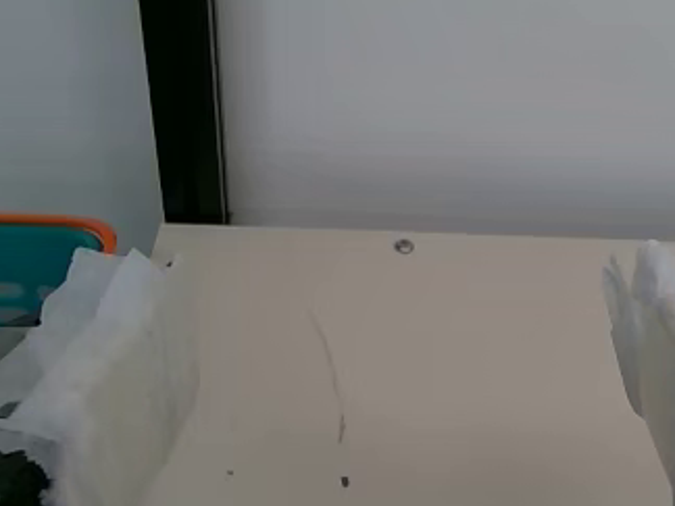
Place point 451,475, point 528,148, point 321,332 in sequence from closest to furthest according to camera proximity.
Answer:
point 451,475 < point 321,332 < point 528,148

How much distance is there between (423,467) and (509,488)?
0.048m

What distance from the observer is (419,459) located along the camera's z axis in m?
0.441

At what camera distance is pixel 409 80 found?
1.912 ft

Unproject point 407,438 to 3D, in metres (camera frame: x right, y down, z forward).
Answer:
(0.040, 0.104, 0.453)

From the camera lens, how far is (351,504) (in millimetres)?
419

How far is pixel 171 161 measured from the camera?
58.5 centimetres

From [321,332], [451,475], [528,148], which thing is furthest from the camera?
[528,148]

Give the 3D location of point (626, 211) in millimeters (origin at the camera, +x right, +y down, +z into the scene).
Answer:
(233, -34, 632)

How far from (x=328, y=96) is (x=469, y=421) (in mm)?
260

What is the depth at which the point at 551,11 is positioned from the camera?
54.7 cm

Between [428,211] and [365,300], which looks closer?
[365,300]

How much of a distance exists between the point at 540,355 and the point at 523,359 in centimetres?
1.2

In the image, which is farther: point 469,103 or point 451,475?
point 469,103

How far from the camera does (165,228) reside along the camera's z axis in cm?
59.9

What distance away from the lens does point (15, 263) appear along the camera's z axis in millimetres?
529

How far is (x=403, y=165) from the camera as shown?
2.042 feet

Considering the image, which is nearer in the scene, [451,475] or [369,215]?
[451,475]

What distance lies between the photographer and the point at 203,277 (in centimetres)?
55.6

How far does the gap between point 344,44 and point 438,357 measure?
22.7cm

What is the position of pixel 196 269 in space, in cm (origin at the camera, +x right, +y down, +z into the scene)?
(-9.1, 1.2, 56.3)

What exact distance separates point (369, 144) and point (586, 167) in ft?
0.550

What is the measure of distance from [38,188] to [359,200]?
0.240 meters
